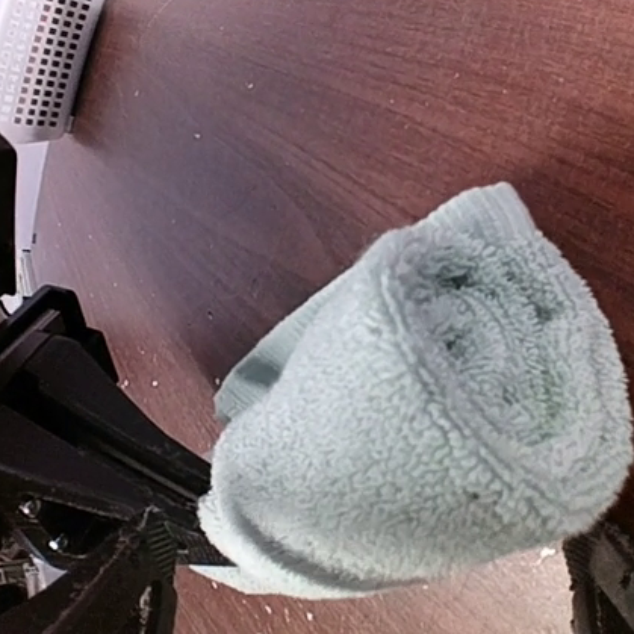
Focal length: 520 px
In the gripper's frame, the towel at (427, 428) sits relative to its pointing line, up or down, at 4 centimeters up.
